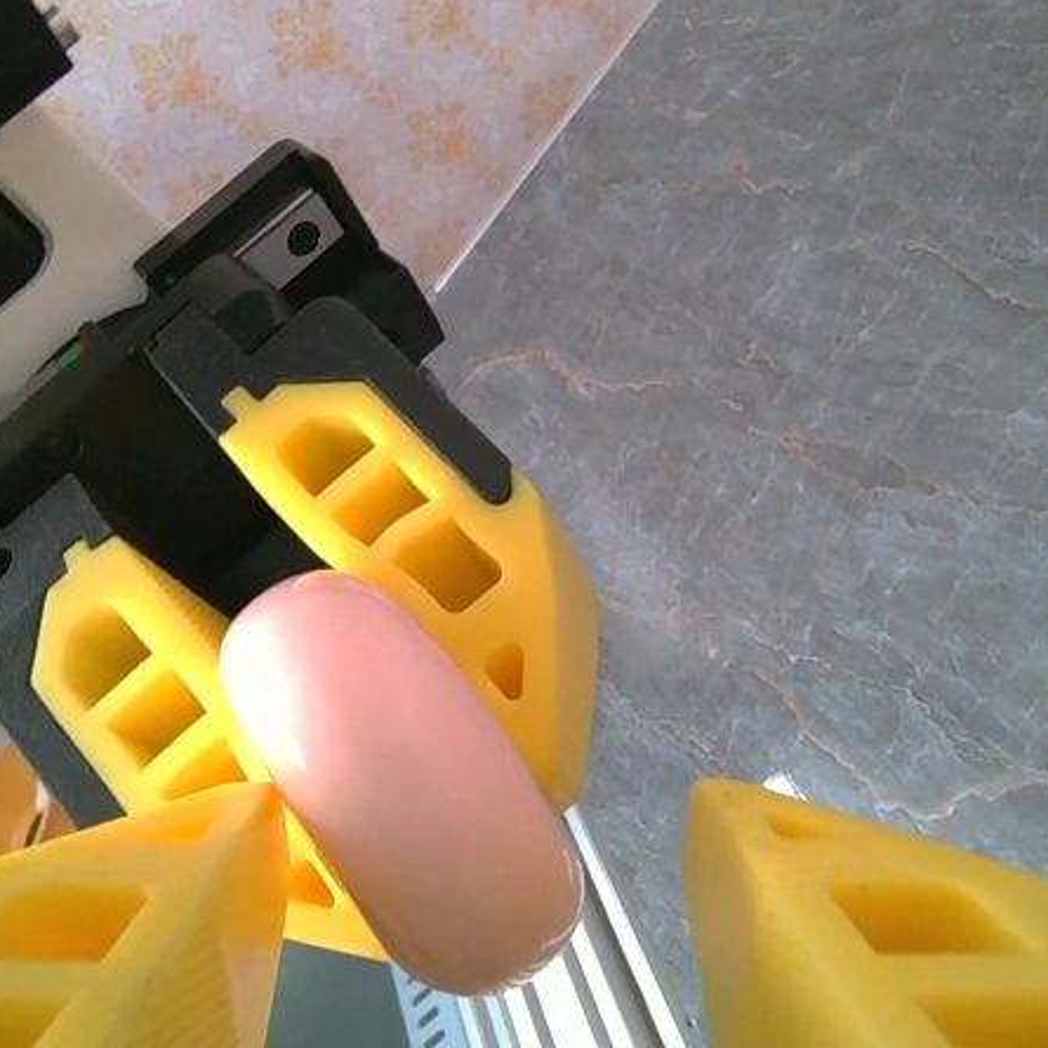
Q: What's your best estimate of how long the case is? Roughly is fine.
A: 5 cm
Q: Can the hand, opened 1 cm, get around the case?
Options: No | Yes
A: No
